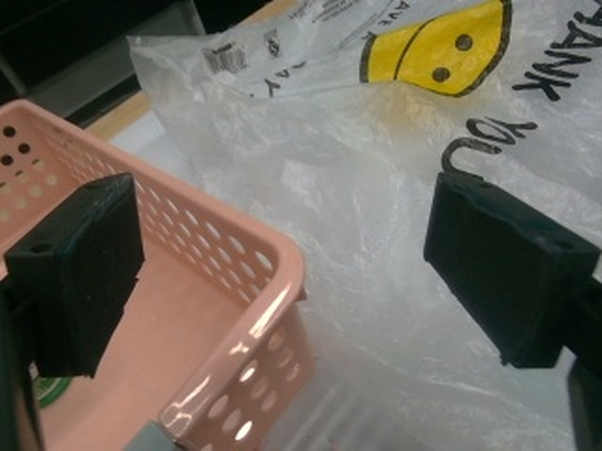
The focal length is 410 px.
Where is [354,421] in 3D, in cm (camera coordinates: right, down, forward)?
(2.2, 8.3, 17.3)

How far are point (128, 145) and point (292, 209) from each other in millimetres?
196

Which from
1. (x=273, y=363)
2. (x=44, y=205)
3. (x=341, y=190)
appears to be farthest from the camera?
(x=44, y=205)

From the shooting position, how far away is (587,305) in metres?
0.076

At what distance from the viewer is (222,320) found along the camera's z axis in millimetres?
218

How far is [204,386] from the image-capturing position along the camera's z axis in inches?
4.23

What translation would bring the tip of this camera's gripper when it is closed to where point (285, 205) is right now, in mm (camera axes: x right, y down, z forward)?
(-6, -9, 162)

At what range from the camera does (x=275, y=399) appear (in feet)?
0.551

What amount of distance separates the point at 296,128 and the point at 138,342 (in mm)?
197

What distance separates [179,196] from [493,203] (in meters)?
0.120

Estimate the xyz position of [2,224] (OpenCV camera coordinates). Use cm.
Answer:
(-23.1, -0.1, 29.5)

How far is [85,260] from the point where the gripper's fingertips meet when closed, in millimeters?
50

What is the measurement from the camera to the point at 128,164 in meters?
0.191

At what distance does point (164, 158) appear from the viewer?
34.1 cm

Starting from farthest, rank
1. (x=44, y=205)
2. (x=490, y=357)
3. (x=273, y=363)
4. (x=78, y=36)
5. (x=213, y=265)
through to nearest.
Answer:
(x=78, y=36) → (x=44, y=205) → (x=213, y=265) → (x=490, y=357) → (x=273, y=363)

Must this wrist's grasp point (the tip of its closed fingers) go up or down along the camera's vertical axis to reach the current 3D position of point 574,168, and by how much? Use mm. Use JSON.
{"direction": "up", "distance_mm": 28}

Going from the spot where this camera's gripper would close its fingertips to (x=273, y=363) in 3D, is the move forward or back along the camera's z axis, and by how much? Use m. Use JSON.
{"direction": "forward", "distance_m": 0.044}

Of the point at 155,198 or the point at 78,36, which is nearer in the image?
the point at 155,198

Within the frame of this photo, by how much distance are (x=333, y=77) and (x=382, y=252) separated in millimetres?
159

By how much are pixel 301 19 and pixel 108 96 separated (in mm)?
1568

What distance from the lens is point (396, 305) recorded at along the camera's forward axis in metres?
0.206

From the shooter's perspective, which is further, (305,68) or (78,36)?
(78,36)

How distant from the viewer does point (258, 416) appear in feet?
0.529

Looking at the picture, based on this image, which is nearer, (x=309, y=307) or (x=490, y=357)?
(x=490, y=357)

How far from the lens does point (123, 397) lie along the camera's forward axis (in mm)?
199

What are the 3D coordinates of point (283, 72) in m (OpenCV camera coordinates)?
(-0.014, -0.119, 0.318)

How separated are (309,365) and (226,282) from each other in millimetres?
59
